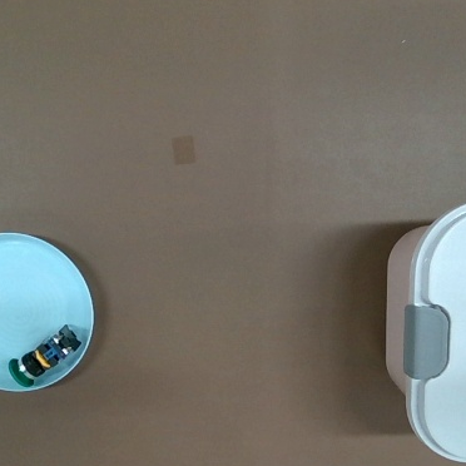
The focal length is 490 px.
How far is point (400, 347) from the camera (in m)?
0.46
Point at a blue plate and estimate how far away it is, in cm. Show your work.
Pixel: (8, 289)
Endpoints: (13, 233), (13, 390)
Size in the image = 390 - 233 = 157 px
Physical size ≈ 18.2 cm
Distance = focal length * physical size / size in the image = 490 * 18.2 / 157 = 56.8 cm
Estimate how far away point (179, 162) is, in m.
0.54
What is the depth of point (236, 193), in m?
0.55
